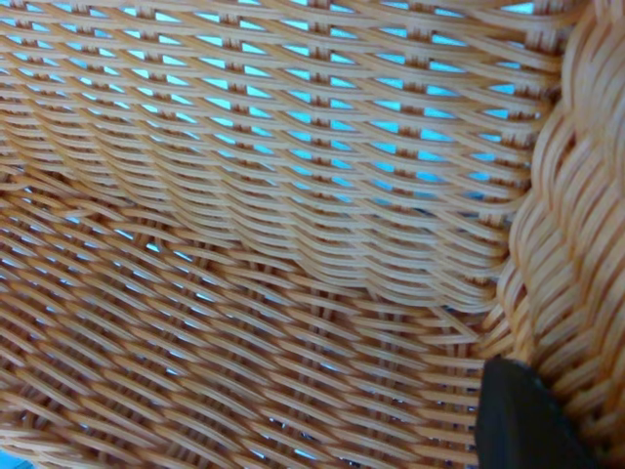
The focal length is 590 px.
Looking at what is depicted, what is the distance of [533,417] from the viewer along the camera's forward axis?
9.8cm

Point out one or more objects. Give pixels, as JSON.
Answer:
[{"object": "brown basket", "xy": [243, 244]}]
